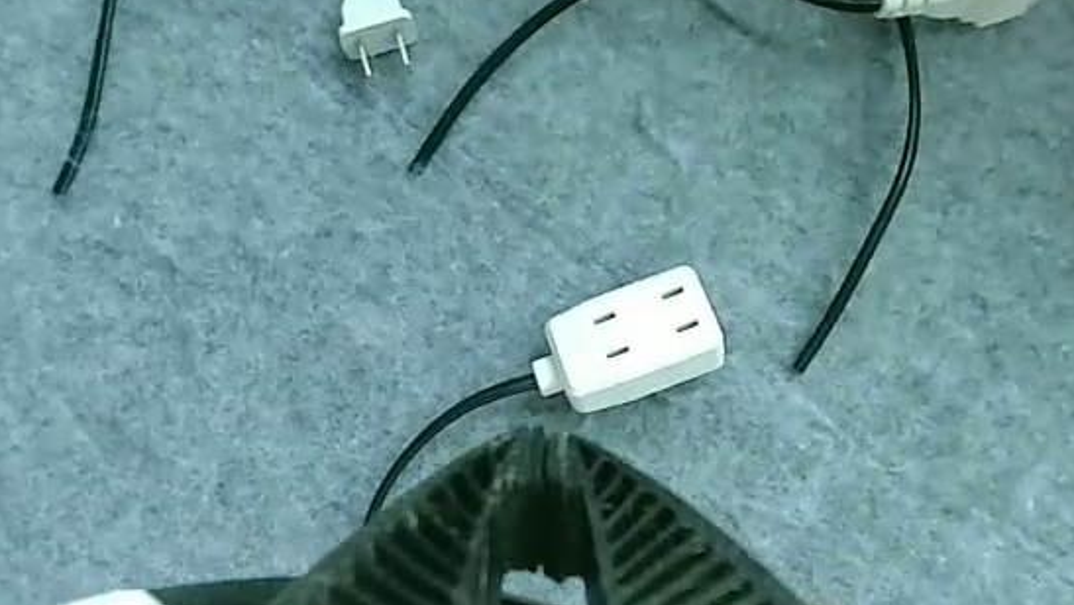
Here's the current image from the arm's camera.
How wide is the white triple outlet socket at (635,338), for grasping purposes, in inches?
The white triple outlet socket at (635,338): about 1.3 inches.
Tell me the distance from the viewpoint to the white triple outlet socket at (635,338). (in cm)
Roughly 25.4 centimeters.
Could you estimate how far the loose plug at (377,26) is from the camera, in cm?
27.9 centimeters.
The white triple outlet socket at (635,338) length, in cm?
Estimated 5.5 centimeters.
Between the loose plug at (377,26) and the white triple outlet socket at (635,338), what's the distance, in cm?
It's about 12.8 centimeters.
